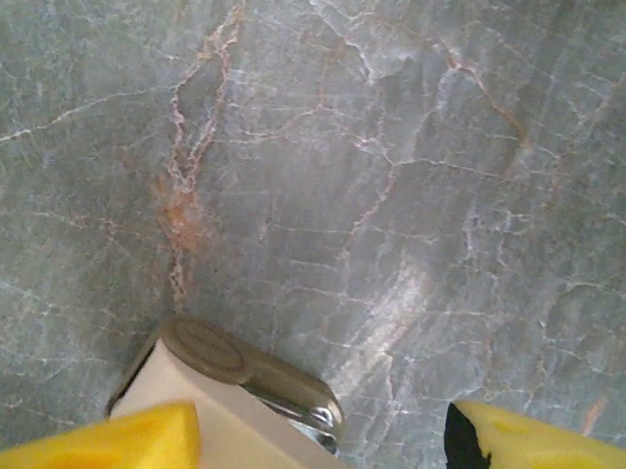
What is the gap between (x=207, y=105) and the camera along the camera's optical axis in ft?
0.383

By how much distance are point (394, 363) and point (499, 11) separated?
107 mm

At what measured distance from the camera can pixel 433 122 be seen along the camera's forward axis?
13.4 cm

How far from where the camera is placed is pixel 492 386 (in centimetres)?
16.1

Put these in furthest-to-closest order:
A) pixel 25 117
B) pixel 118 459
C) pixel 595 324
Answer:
pixel 595 324, pixel 25 117, pixel 118 459

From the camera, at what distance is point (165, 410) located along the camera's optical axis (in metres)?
0.085

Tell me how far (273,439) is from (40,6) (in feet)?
0.345

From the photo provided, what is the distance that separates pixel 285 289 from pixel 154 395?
4.6 centimetres

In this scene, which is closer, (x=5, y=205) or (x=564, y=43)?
(x=5, y=205)

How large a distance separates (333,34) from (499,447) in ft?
0.328

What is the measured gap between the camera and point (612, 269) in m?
0.164

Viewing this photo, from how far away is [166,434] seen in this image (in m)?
0.078

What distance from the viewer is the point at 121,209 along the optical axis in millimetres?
117

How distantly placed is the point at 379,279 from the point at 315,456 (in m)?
0.056

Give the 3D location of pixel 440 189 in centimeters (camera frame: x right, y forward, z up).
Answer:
(3.7, 13.9, 1.3)

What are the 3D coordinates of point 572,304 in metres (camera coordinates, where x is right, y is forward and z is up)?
(0.090, 0.162, -0.025)

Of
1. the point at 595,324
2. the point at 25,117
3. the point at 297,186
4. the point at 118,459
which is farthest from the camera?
the point at 595,324

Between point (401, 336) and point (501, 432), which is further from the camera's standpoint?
point (401, 336)

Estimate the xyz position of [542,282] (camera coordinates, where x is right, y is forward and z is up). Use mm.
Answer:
(77, 157, -16)

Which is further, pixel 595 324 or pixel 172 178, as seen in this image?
pixel 595 324

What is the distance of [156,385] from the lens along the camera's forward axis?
0.327 ft

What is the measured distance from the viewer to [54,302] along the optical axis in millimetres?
117

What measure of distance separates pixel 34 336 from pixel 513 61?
0.489ft
